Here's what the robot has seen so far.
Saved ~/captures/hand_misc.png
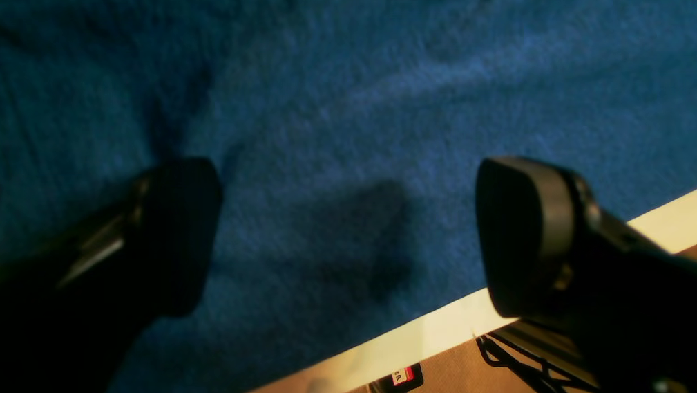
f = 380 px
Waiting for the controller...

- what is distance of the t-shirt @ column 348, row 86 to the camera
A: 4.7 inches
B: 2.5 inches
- A
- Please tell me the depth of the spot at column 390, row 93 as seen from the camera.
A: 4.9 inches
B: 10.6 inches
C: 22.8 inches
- A
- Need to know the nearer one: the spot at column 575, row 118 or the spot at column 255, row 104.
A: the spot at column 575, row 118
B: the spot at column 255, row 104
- B
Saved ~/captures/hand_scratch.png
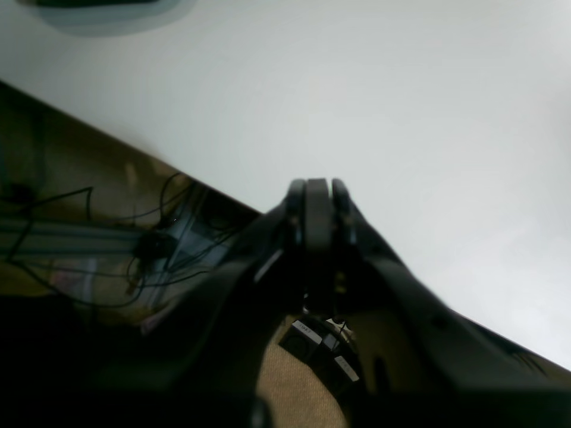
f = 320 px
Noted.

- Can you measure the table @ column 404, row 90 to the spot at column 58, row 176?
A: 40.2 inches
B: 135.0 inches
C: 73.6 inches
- A
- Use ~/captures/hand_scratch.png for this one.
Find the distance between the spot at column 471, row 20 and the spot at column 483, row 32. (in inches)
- 0.5 inches
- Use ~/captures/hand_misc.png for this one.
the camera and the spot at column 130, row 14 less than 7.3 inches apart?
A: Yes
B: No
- A
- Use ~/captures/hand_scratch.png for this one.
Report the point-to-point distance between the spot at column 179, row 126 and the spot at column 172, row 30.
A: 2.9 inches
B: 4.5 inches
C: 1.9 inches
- A
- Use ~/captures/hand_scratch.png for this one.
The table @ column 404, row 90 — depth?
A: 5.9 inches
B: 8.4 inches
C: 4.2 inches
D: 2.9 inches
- B
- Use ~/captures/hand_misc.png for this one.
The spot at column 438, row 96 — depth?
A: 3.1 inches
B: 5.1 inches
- B
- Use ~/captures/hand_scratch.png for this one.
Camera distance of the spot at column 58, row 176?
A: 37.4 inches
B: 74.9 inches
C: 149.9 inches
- A
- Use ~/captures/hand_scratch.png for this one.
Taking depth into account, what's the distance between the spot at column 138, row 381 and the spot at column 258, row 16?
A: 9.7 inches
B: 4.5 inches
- A
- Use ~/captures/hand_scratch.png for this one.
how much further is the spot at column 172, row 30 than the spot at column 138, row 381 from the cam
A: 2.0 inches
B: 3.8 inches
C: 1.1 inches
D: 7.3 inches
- D
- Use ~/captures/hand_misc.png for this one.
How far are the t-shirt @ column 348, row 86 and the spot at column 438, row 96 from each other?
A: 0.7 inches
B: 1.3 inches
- B
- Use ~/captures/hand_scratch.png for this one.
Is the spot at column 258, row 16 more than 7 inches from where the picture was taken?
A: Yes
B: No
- A
